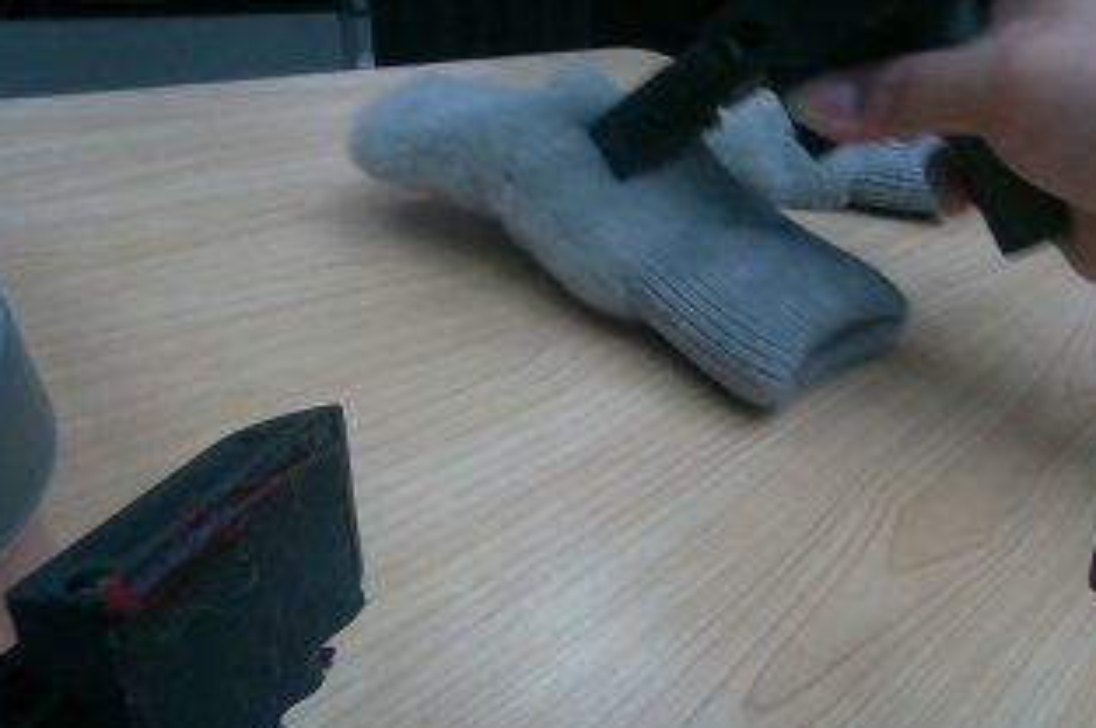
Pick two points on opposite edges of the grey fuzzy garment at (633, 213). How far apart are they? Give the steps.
Actual size ≈ 20.2 cm
Edge pixels: (413, 80), (868, 355)
Size in pixels = sqrt((868 - 413)^2 + (355 - 80)^2) = 532 px
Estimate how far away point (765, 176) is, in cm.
38.3
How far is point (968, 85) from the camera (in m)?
0.195
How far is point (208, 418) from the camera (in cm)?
21.0
